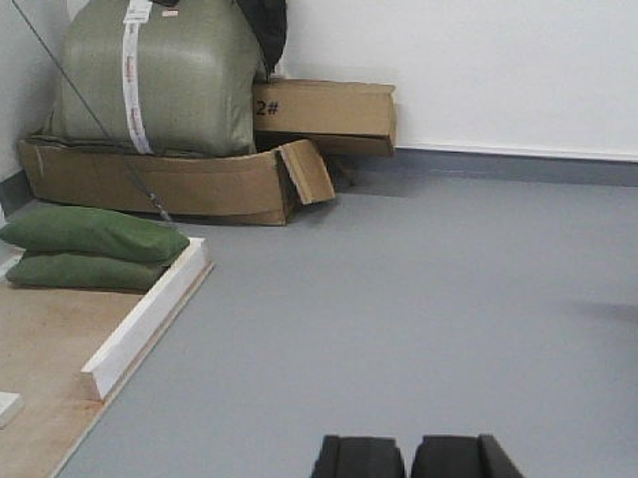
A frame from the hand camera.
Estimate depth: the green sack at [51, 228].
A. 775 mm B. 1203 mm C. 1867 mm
C.

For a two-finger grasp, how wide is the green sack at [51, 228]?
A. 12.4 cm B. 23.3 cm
A.

